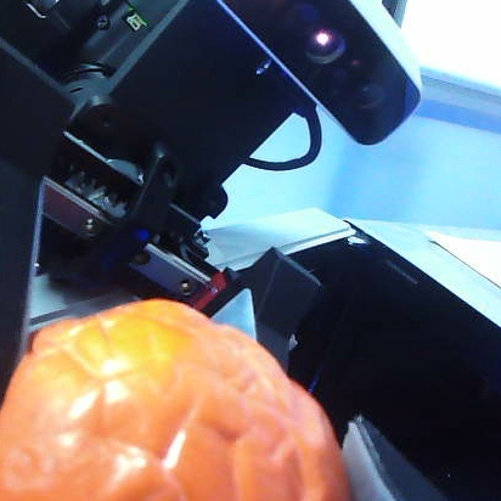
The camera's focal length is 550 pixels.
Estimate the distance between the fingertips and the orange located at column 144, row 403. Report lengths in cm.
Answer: About 1.8 cm
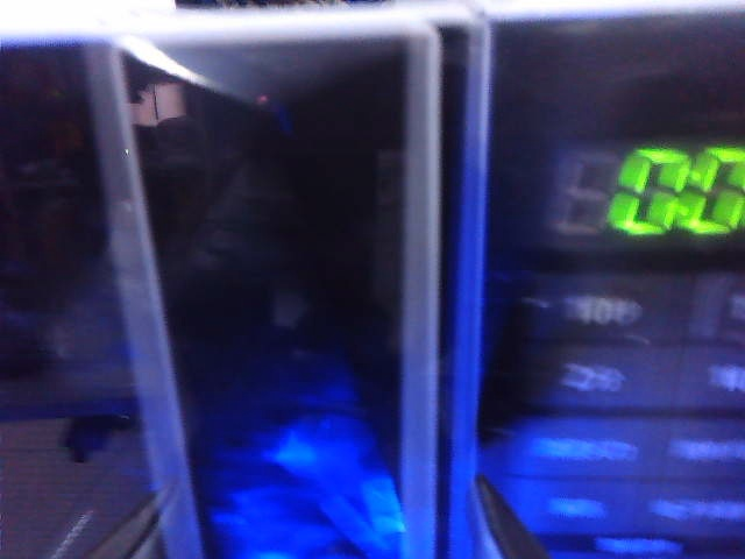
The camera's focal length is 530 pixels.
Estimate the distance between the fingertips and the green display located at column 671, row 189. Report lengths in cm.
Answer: About 7.9 cm
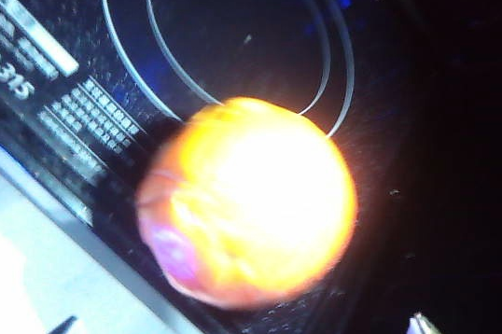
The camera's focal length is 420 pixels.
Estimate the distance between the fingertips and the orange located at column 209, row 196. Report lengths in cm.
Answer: About 4.7 cm
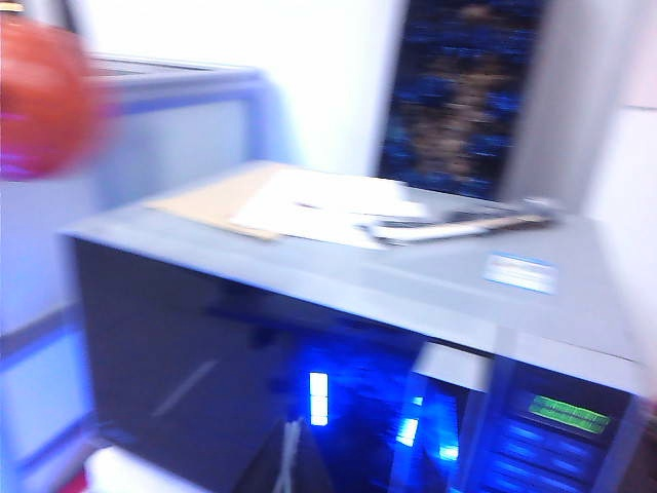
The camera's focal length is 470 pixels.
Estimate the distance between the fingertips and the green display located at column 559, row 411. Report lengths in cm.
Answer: About 24.4 cm
